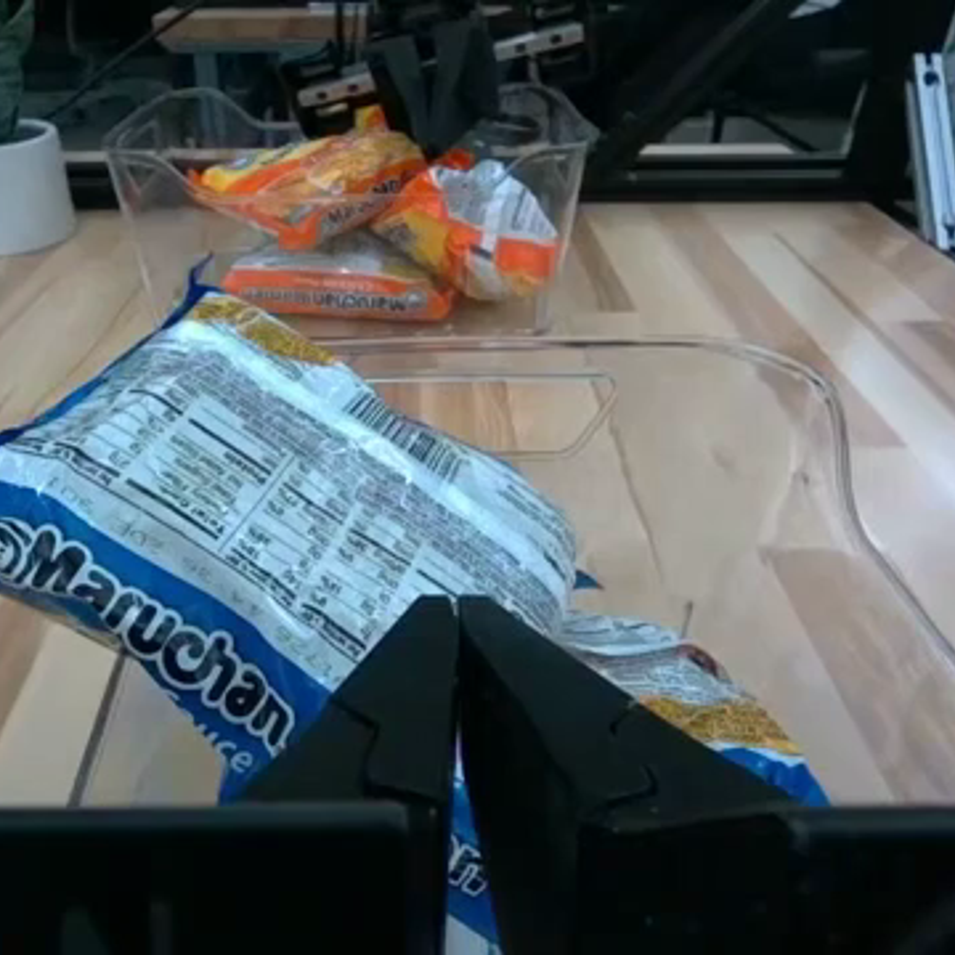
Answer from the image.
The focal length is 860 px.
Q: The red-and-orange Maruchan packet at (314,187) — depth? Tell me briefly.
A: The red-and-orange Maruchan packet at (314,187) is at a depth of 0.484 m.
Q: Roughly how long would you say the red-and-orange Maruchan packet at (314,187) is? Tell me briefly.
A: The longest visible dimension of the red-and-orange Maruchan packet at (314,187) is 0.117 m.
